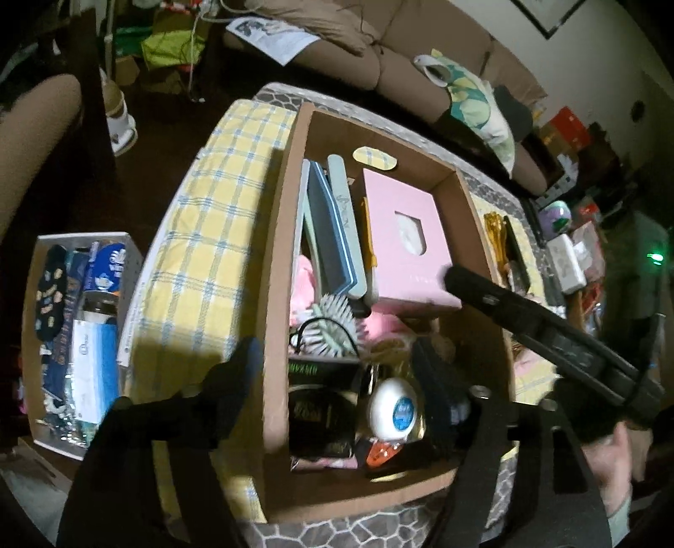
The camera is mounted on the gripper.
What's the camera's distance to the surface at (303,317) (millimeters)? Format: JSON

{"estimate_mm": 206}

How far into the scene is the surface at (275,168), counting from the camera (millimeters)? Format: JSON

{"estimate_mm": 303}

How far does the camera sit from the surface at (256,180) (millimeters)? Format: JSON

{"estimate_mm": 283}

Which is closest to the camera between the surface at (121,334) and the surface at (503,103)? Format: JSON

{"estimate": "surface at (121,334)"}

